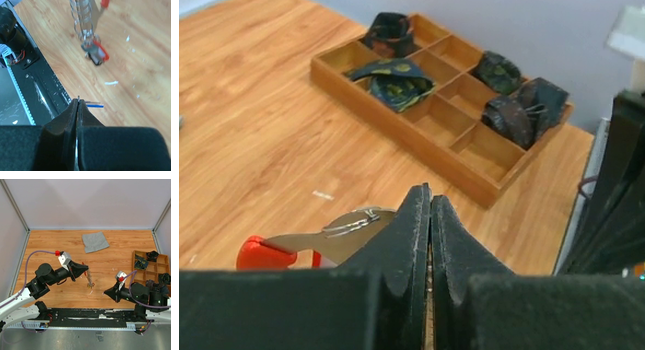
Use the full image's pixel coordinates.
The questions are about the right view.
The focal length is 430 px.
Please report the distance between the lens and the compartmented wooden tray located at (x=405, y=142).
0.61 m
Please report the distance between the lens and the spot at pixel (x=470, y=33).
0.79 m
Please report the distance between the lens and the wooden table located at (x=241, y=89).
0.63 m
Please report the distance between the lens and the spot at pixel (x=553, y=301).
0.03 m
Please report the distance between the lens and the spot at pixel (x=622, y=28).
0.21 m
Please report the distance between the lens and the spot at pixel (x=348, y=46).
0.69 m
